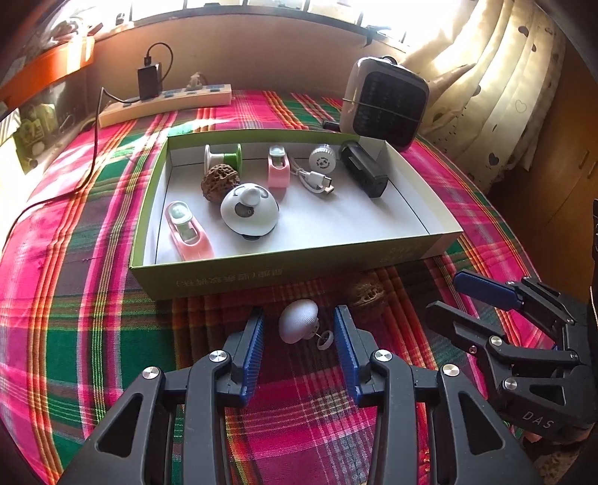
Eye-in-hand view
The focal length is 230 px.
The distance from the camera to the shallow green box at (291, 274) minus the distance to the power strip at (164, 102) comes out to -141mm.
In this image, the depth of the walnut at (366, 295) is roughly 122mm.
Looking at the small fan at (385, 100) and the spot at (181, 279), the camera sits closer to the spot at (181, 279).
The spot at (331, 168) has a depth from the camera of 213mm.
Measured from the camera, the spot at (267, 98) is 373mm away.
